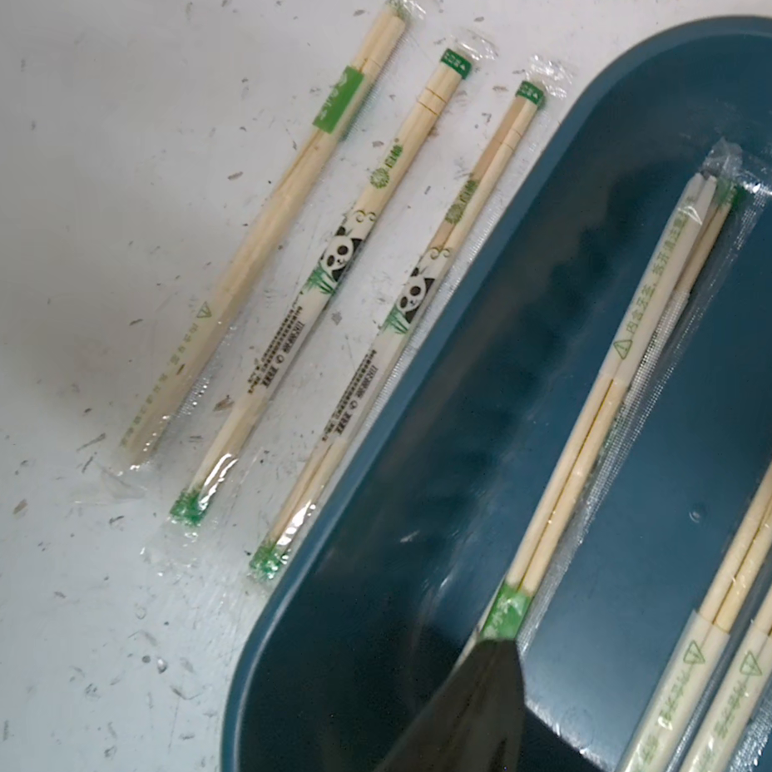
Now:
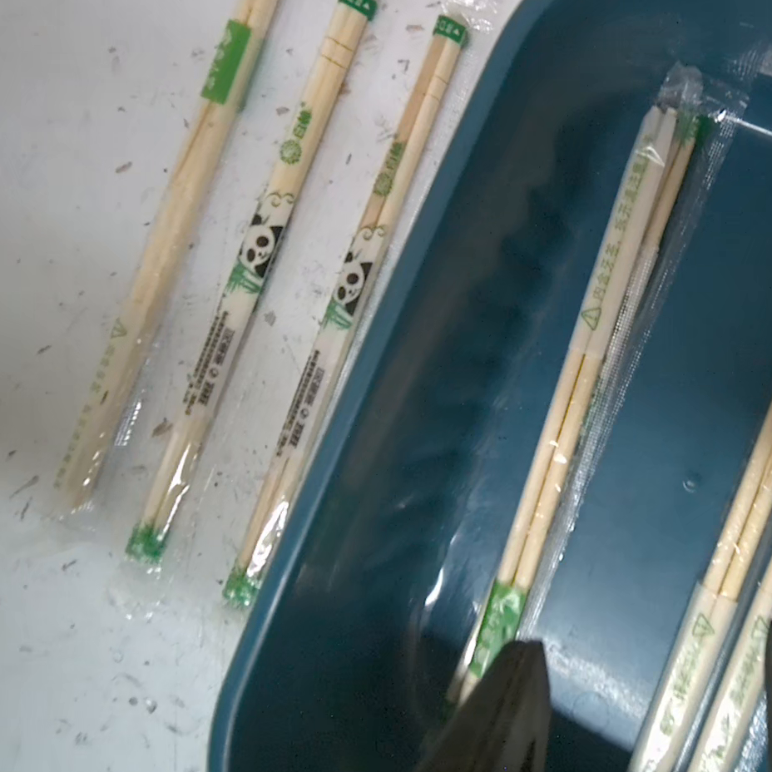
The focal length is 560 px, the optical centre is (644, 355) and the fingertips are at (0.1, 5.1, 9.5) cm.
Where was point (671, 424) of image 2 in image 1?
[684, 456]
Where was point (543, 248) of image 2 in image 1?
[587, 283]
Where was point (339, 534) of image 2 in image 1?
[368, 518]
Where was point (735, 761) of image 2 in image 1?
out of view
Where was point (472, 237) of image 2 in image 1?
[526, 266]
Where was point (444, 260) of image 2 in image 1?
[500, 283]
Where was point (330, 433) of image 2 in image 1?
[377, 424]
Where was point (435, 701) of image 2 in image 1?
[429, 696]
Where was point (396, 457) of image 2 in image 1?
[430, 453]
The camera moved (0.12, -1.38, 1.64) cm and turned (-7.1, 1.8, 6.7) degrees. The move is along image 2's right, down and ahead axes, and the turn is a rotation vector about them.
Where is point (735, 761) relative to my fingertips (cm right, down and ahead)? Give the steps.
Same point in image 1: out of view, so can't triangulate
Depth ≈ 17.0 cm
Right of the camera ≈ 2.8 cm
Down from the camera ≈ 11.5 cm
From the fingertips = (right, down, depth) - fingertips = (2.8, 11.5, 17.0) - (0.1, 5.1, 9.5) = (2.7, 6.4, 7.5) cm
Between the fingers? no
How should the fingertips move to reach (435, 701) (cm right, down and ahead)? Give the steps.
Same point in image 1: (429, 696)
Lens distortion: small
With the camera's turn undone = (429, 696) rotated by (7.1, -1.8, -6.7) degrees = (459, 632)
Shift in y = 632 - 701 = -69 px
Pixels from centre = 632 - 355 = 277 px
Depth = (focal length · move down - pixels from centre · move ahead) / shift = (560 · (-1.38) - 277 · 1.64) / (-69) = (-772.8 - 454.28) / (-69) = -1227.08 / (-69) = 17.8 cm
Right of the camera ≈ -6.7 cm
Down from the camera ≈ 10.3 cm
From the fingertips = (right, down, depth) - fingertips = (-6.7, 10.3, 17.8) - (0.1, 5.1, 9.5) = (-6.8, 5.2, 8.3) cm
Between the fingers? no
